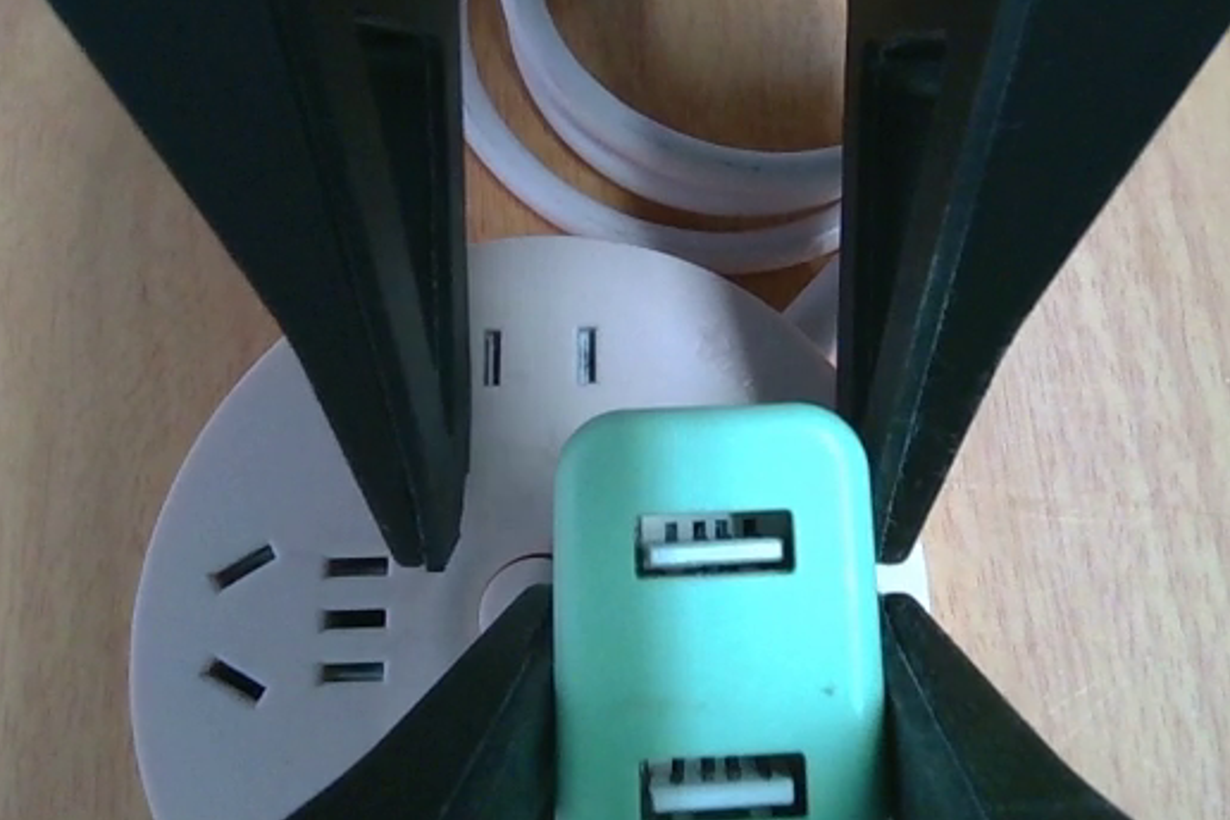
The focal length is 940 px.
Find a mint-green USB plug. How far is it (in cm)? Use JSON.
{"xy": [716, 594], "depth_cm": 7.3}
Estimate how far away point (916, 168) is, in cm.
11.3
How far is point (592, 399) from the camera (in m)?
0.12
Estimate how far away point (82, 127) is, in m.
0.16
